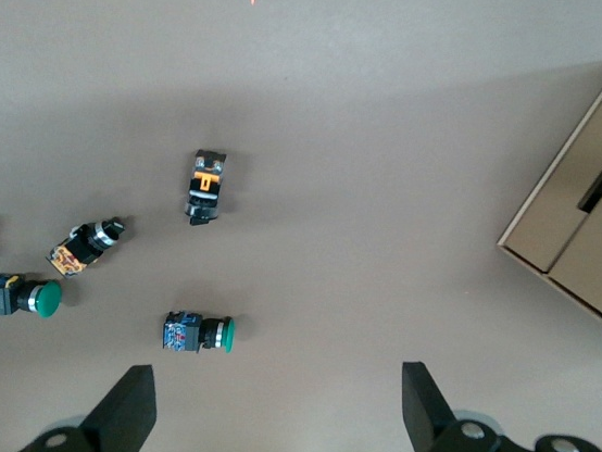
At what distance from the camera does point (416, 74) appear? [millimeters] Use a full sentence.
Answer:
Point (416, 74) appears at a camera distance of 429 millimeters.
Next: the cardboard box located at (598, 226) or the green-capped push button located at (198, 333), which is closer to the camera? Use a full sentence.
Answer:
Of the cardboard box located at (598, 226) and the green-capped push button located at (198, 333), nearest the camera position is the cardboard box.
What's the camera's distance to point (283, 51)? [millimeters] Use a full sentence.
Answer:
Measured from the camera, point (283, 51) is 411 millimeters away.
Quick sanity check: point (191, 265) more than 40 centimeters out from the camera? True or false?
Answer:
true
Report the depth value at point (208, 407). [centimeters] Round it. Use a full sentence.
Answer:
Seen from the camera, point (208, 407) lies at a depth of 55 centimeters.
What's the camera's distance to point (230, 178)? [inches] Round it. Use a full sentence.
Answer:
The estimated depth of point (230, 178) from the camera is 18 inches.
